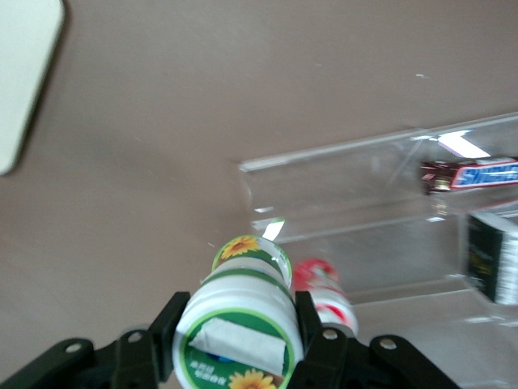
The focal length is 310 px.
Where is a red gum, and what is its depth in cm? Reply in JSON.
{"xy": [323, 292], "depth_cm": 27.4}
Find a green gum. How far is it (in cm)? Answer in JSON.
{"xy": [244, 325], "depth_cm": 12.2}
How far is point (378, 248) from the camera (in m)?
0.430
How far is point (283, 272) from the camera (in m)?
0.182
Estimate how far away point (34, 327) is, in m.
0.501
